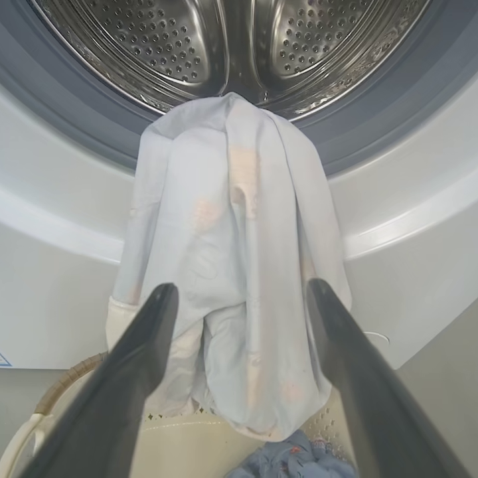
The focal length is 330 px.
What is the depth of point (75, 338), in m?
0.320
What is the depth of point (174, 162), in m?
0.199
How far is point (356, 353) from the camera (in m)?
0.075
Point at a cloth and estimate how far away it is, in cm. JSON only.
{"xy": [232, 236], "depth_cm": 20.8}
